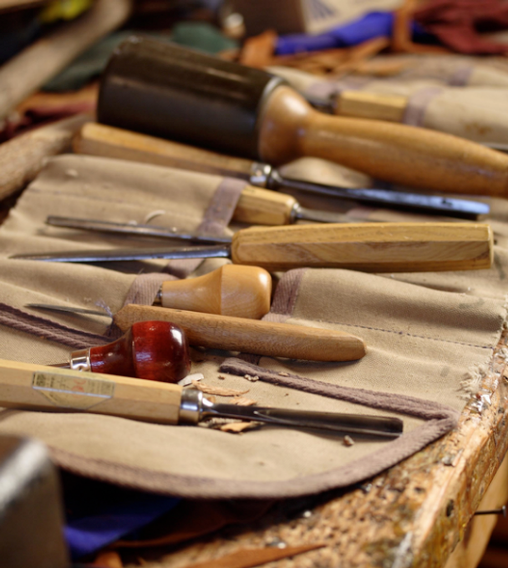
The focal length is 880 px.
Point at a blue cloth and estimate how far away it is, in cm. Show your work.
Position in the image: (346, 34)
Edges: (276, 46), (420, 26)
Size in pixels = sqrt((420 - 276)^2 + (46 - 26)^2) = 145 px
Physical size ≈ 14.1 cm
Distance from the camera = focal length * physical size / size in pixels = 880 * 14.1 / 145 = 85.6 cm
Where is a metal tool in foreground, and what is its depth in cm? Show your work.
Position in the image: (324, 247)
Edges: (10, 257), (491, 243)
Size in pixels = sqrt((491 - 10)^2 + (257 - 243)^2) = 481 px
Physical size ≈ 23.9 cm
Distance from the camera = focal length * physical size / size in pixels = 880 * 23.9 / 481 = 43.7 cm
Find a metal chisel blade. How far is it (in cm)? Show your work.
Position in the image: (289, 417)
Edges: (180, 407), (402, 429)
Size in pixels = sqrt((402 - 180)^2 + (429 - 407)^2) = 223 px
Physical size ≈ 9.2 cm
Distance from the camera = focal length * physical size / size in pixels = 880 * 9.2 / 223 = 36.3 cm
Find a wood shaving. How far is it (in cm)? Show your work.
Position in the image: (217, 389)
Edges: (192, 385), (247, 392)
Size in pixels = sqrt((247 - 192)^2 + (392 - 385)^2) = 55 px
Physical size ≈ 2.5 cm
Distance from the camera = focal length * physical size / size in pixels = 880 * 2.5 / 55 = 40.0 cm
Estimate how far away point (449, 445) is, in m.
0.357
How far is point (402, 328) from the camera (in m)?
0.418
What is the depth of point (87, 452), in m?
0.338
